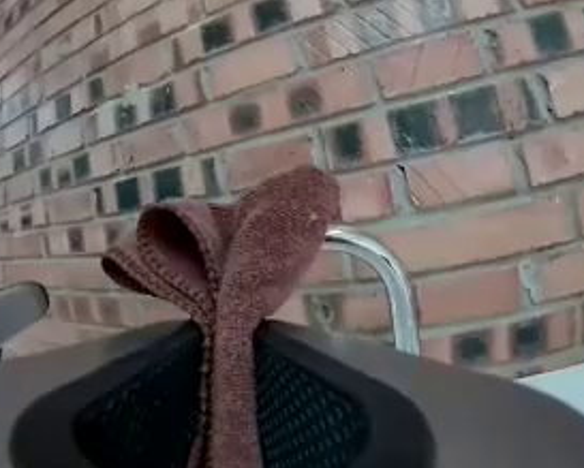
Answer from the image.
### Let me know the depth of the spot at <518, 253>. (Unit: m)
0.320 metres

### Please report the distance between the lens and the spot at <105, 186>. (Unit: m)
0.450 metres

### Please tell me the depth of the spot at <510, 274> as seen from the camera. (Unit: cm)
32.6 centimetres

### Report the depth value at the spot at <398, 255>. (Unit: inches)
13.9 inches

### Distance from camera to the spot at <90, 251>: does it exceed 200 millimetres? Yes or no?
Yes

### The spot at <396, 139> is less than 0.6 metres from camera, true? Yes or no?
Yes

